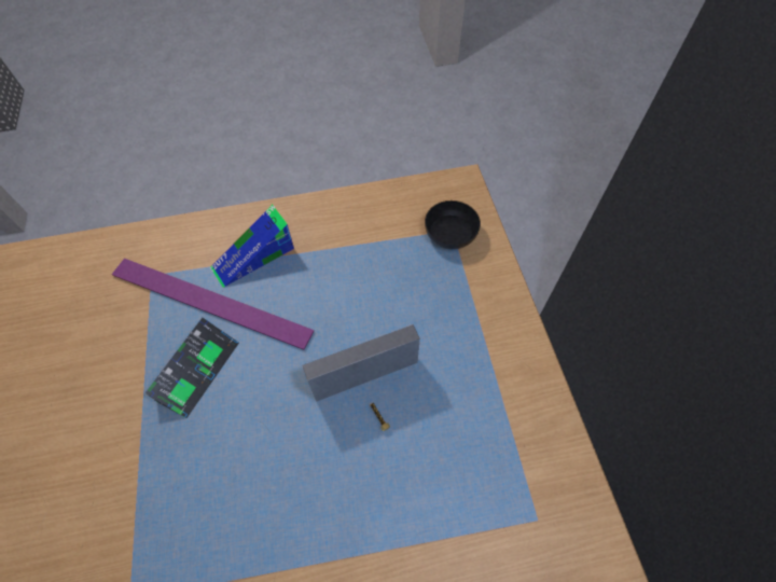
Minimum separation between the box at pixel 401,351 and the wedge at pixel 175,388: 11.3 cm
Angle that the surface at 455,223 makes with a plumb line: 90 degrees
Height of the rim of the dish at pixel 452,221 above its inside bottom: 2.2 cm
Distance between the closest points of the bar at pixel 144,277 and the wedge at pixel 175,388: 1.9 cm
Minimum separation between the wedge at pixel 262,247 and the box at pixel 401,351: 19.0 cm
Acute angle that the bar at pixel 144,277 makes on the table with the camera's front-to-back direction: 67 degrees
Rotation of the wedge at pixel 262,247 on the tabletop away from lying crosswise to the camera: 35 degrees
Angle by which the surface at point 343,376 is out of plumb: 0 degrees
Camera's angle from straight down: 30 degrees
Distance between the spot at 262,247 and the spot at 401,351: 24.3 cm
